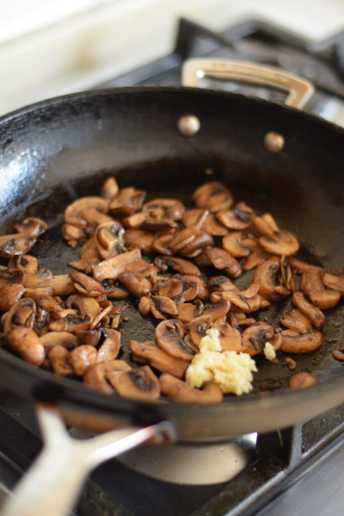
Operator: What's the z-distance of the browned mushroom slice at 189,391 from the camera?
Robot: Somewhere near 18.4 in.
Operator: I'm trying to figure out if the skillet handle at 249,76 or the minced garlic at 220,367 is closer to the camera. Which?
Robot: The minced garlic is nearer.
Operator: Give me the direct distance from the browned mushroom slice at 189,391 to the minced garlic at 220,367.
Robot: They're about 1.0 in apart.
Operator: How distant is pixel 301,119 from the skillet handle at 249,76?
Robot: Somewhere around 2.4 in.
Operator: Find the depth of pixel 299,255.
Robot: Pixel 299,255 sits about 24.3 in away.
Operator: Can you estimate how far pixel 57,130 is from pixel 299,255?
Robot: Around 8.9 in.
Operator: Estimate how far from the lens pixel 57,130 is.
Robot: It's about 25.6 in away.
